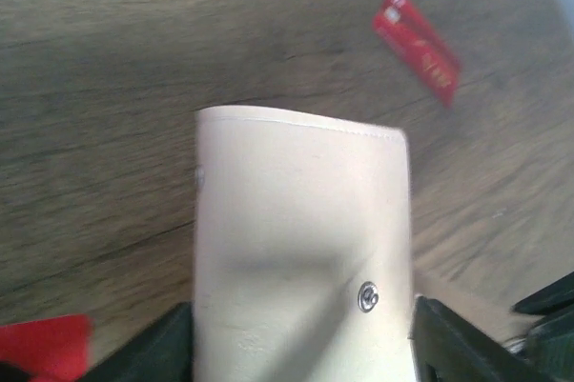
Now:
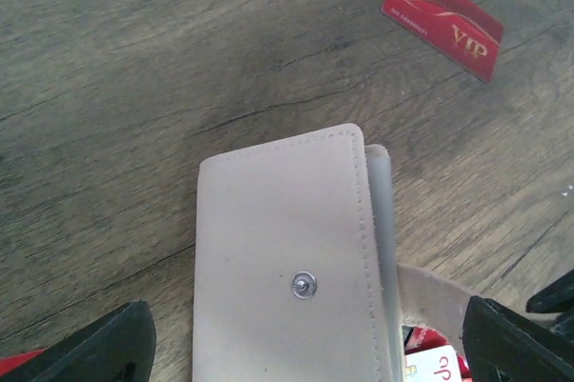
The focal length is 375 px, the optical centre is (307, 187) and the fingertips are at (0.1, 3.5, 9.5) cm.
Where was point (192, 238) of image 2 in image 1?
[189, 215]
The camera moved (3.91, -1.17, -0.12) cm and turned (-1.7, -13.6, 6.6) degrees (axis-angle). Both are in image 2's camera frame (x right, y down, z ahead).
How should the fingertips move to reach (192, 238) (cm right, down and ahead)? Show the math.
Match in image 1: (189, 215)
Lens distortion: small
With the camera's turn undone = (189, 215) rotated by (1.7, 13.6, -6.6) degrees = (285, 211)
Shift in x = 285 - 192 = 93 px
Pixels from centre = 285 - 307 = -22 px
Depth = (focal length * move right - pixels from centre * move ahead) / shift = (375 * 3.91 - (-22) * (-0.12)) / 93 = (1466.25 - 2.64) / 93 = 1463.61 / 93 = 15.7 cm
Right of the camera = (x - centre x) * depth / focal length = (192 - 307) * 15.7 / 375 = -4.8 cm
Down from the camera = (y - centre y) * depth / focal length = (238 - 187) * 15.7 / 375 = 2.1 cm
From the fingertips = (right, down, depth) - fingertips = (-4.8, 2.1, 15.7) - (0.1, 3.5, 9.5) = (-4.9, -1.4, 6.2) cm
Between the fingers? no
